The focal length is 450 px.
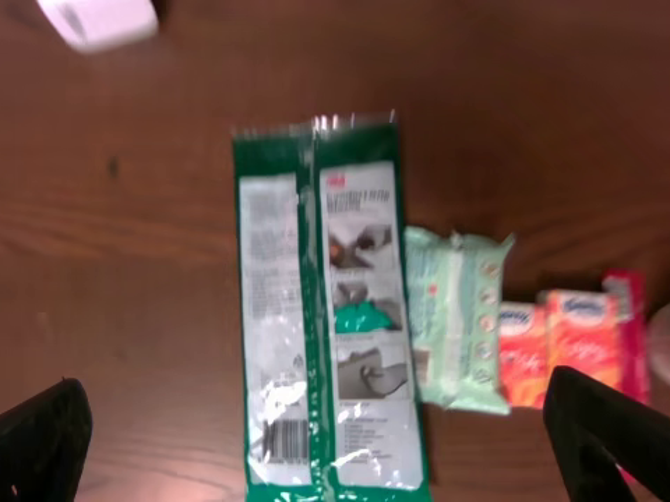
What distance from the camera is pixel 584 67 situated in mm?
404

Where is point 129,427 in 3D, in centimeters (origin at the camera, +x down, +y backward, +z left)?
(14.2, -35.2, 16.5)

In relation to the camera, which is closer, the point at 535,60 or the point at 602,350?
the point at 602,350

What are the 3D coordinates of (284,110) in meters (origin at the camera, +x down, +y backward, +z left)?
(-0.125, -0.400, 0.046)

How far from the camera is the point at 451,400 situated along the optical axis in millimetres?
327

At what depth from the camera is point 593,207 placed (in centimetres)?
38.2

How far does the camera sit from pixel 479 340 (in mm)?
320

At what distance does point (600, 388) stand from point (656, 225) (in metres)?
0.366

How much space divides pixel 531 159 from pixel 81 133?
0.397 metres

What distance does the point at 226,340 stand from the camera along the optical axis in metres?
0.364

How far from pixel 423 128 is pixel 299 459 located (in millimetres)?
286

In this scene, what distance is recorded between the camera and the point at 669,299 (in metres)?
0.369

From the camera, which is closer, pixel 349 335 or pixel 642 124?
pixel 349 335

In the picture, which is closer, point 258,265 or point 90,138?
point 258,265

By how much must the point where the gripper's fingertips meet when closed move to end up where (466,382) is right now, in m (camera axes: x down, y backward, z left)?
(0.057, -0.225, -0.097)

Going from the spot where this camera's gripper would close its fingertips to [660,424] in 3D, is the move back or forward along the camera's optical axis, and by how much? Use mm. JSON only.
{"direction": "back", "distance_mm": 23}

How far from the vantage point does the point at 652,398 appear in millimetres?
355

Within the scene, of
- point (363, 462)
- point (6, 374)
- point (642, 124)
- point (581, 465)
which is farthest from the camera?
point (642, 124)

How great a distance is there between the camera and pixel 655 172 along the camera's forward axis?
0.387m

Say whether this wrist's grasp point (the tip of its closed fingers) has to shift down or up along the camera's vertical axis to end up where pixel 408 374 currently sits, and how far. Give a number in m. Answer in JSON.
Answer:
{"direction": "down", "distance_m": 0.054}

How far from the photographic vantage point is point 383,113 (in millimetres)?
398

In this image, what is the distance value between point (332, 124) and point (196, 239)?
15.2 cm

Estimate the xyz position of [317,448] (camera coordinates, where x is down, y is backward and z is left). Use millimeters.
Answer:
(145, -333, 13)

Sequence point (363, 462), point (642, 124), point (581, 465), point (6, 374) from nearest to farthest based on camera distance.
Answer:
1. point (581, 465)
2. point (363, 462)
3. point (6, 374)
4. point (642, 124)

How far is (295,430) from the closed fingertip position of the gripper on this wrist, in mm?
264

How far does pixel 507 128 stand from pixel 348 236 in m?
0.171

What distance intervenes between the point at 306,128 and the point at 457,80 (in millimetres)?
140
